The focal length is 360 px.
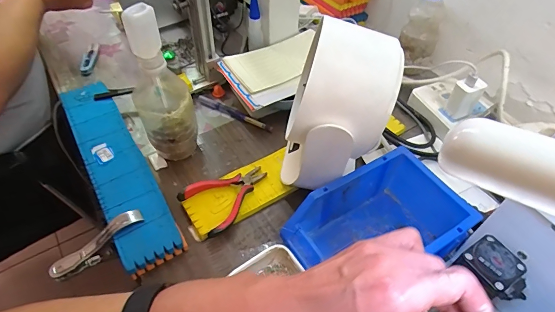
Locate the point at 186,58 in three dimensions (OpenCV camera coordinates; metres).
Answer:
(-0.174, -0.186, 0.687)

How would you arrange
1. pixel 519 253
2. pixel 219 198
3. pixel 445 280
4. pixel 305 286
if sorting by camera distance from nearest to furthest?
1. pixel 445 280
2. pixel 305 286
3. pixel 519 253
4. pixel 219 198

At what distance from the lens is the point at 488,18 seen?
0.558 metres

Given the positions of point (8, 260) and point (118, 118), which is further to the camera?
point (8, 260)

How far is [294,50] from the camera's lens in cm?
69.8

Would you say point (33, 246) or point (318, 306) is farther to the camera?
point (33, 246)

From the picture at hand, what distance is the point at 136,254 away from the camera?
407 millimetres

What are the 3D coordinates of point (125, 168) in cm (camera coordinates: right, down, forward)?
(-20.9, 1.7, 49.6)

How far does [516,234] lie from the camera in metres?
0.323

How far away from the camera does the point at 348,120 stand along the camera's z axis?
370mm

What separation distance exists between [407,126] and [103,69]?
59.1 cm

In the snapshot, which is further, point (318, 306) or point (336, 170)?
point (336, 170)

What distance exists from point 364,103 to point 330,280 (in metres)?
0.196

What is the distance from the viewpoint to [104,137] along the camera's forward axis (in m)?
0.534

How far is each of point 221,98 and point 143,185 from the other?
23.3 centimetres

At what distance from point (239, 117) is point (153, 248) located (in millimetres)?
260

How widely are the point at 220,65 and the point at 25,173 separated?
37.0cm

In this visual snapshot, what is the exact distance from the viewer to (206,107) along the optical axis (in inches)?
24.37

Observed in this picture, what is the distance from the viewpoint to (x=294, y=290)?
0.230m

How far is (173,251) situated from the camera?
42.5 cm

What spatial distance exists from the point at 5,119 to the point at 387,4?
73.4 centimetres

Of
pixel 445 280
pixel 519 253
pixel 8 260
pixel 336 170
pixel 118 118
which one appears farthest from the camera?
pixel 8 260

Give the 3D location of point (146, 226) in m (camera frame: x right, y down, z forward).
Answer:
(-0.159, 0.086, 0.436)
